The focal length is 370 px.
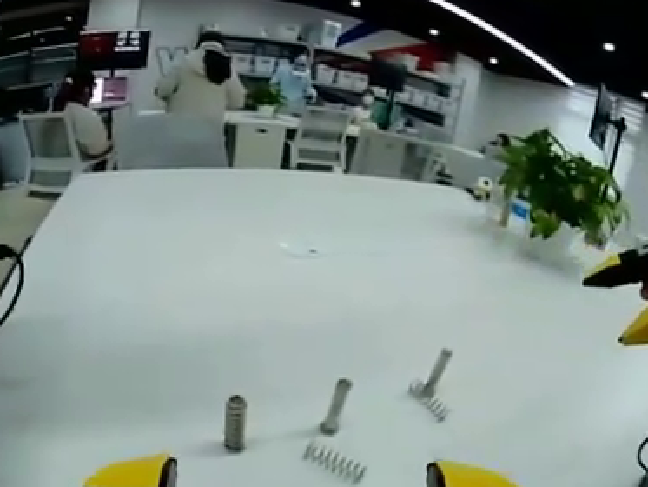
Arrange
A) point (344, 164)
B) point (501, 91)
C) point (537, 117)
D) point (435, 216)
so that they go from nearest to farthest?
point (435, 216) < point (344, 164) < point (537, 117) < point (501, 91)

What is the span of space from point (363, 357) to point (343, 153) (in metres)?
2.995

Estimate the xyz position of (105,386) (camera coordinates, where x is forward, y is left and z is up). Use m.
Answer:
(0.277, 0.203, -0.127)

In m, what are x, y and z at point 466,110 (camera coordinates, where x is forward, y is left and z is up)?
(6.588, -2.805, 2.708)

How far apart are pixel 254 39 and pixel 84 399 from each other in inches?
226.89

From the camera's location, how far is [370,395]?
337 millimetres

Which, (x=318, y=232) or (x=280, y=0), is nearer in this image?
(x=318, y=232)

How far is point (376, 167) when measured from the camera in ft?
10.478

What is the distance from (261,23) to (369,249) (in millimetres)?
5690

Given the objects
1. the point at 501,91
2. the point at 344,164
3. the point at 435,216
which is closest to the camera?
the point at 435,216

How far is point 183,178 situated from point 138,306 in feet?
2.078

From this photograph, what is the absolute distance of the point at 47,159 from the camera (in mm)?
1813

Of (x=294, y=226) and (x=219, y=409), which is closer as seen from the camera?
(x=219, y=409)

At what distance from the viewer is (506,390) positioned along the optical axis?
0.371 m

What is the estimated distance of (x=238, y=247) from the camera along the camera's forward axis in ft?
1.959

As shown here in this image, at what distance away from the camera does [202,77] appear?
85.90 inches

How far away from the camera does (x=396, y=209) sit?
0.991m

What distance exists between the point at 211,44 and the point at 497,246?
2275 mm

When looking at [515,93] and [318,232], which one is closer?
[318,232]

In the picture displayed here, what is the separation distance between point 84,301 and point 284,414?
0.960 ft

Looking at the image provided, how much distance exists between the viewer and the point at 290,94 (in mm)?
4236

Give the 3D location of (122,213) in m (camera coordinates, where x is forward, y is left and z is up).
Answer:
(0.668, 0.407, 0.074)

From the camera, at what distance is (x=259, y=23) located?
5.013 metres
